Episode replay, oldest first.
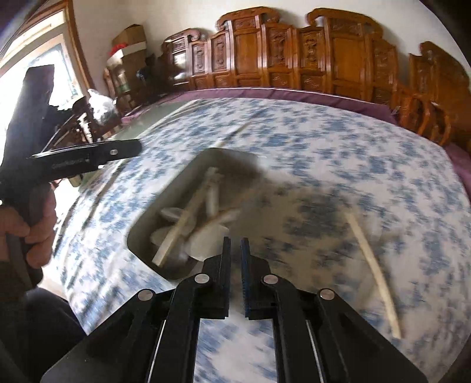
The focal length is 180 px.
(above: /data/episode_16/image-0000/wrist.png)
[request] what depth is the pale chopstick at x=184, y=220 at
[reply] Its depth is about 24.5 cm.
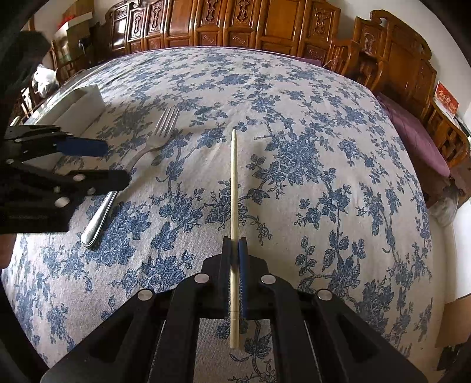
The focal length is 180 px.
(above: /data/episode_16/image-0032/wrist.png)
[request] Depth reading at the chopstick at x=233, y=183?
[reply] Depth: 14.8 cm.
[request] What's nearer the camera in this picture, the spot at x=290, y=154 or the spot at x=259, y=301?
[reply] Should be the spot at x=259, y=301.
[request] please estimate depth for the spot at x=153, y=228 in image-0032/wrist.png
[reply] About 13.5 cm from the camera.
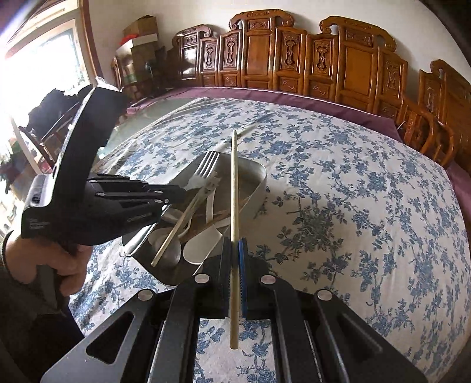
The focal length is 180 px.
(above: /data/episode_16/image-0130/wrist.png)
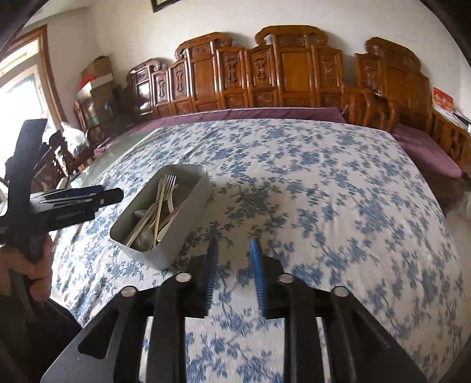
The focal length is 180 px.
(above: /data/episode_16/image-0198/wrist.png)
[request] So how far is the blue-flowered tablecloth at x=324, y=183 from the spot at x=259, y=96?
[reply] roughly 109.0 cm
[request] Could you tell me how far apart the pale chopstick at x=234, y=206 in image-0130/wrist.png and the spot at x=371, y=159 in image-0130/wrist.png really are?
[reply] ~39.9 cm
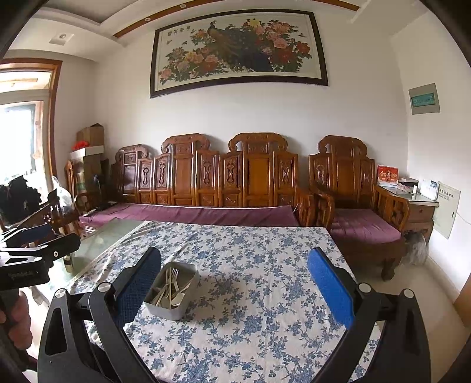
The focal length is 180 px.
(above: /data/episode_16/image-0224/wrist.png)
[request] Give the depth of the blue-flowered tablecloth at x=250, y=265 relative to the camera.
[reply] Approximately 65.0 cm.
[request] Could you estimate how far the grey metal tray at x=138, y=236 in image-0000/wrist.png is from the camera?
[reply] Its depth is about 21.8 cm.
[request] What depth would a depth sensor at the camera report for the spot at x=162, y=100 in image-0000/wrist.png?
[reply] Estimated at 139.3 cm.
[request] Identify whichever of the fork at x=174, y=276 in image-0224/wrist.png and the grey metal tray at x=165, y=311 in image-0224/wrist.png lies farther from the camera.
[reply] I'd go with the fork.
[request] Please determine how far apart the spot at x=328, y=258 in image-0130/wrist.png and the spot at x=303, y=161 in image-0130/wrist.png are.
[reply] roughly 21.0 cm
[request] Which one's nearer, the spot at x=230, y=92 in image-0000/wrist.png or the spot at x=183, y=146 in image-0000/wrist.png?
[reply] The spot at x=183, y=146 in image-0000/wrist.png sits closer.
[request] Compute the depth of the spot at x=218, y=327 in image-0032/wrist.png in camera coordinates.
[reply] Its depth is about 9.9 cm.
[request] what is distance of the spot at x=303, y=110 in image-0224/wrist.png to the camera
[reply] I'd say 142.6 cm.
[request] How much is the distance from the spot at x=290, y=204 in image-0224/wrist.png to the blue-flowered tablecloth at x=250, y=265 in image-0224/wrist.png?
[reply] Best guess: 100.2 cm.
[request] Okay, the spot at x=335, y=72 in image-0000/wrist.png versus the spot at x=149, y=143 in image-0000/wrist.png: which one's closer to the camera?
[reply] The spot at x=149, y=143 in image-0000/wrist.png, by the look of it.
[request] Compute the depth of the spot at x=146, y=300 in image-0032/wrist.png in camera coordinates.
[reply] That's 6.1 cm.
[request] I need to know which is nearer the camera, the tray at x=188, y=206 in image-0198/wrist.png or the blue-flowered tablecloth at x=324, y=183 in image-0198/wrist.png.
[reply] The tray, I think.
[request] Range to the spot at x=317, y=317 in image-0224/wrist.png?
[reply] Estimated at 38.3 cm.
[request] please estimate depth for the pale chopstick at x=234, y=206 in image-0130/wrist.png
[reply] The depth is 13.9 cm.
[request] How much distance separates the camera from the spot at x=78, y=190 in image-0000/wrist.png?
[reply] Roughly 42.6 cm from the viewpoint.
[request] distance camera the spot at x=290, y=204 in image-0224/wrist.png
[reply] 153.0 cm from the camera.
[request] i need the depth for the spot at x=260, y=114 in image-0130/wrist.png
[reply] Depth: 52.6 cm.
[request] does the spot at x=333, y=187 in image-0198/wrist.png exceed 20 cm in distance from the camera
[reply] Yes.
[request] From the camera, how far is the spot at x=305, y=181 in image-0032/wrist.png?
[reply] That's 16.4 cm.
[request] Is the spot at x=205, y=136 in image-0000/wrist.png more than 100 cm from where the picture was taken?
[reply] No.
